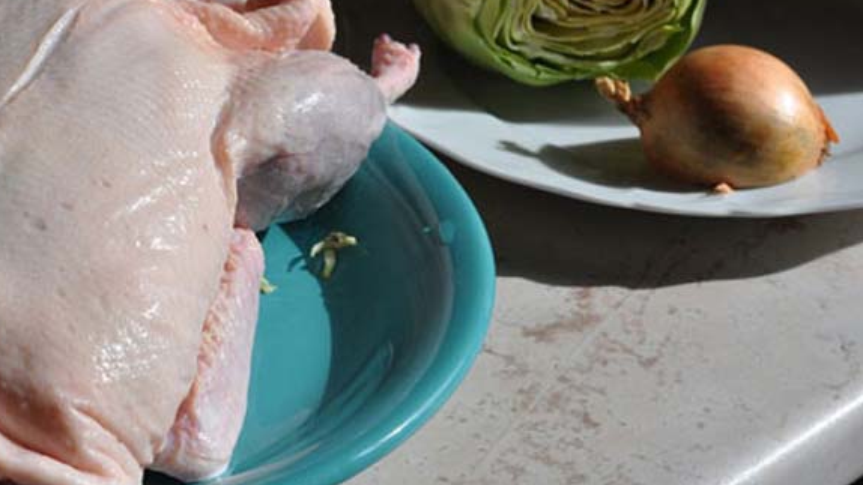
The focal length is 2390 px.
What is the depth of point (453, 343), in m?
0.770
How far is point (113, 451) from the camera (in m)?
0.708
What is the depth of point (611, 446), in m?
0.804
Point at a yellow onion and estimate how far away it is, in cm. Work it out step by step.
Position in the image: (726, 120)
Edges: (597, 87), (838, 138)
Apparent size = sqrt((838 - 597)**2 + (138 - 87)**2) = 246 px
Physical size ~ 9.3 cm
Depth = focal length * physical size / apparent size = 2390 * 9.3 / 246 = 90.4 cm
